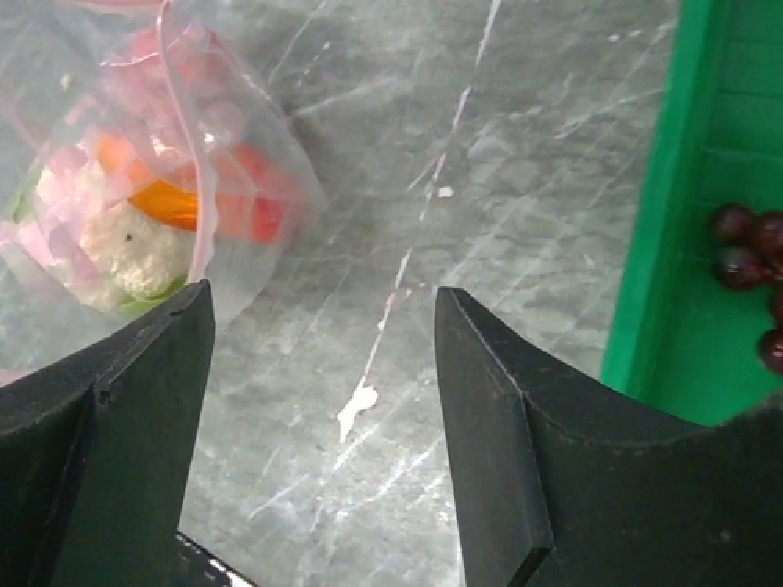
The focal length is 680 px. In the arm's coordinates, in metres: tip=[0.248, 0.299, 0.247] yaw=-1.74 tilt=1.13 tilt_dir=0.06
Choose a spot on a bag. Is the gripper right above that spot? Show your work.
Bag: pixel (165, 133)
Where the gripper would land: (538, 335)
Gap right in the picture ≈ -0.152 m
Gap up in the picture ≈ 0.096 m
Picture right, in the arm's axes = (cos(yaw), sin(yaw)) = (cos(-1.74), sin(-1.74)) = (-0.168, -0.986)
Picture up, in the arm's axes = (-sin(yaw), cos(yaw)) = (0.986, -0.168)
Move = gap right × picture right + gap up × picture up = -0.152 × (-0.168, -0.986) + 0.096 × (0.986, -0.168) = (0.120, 0.134) m
Target = tip + move = (0.248, 0.299) + (0.120, 0.134) = (0.368, 0.433) m
Distance to move = √(0.120² + 0.134²) = 0.180 m
Lined up (within 0.02 m)? 0.180 ≥ 0.02, so no
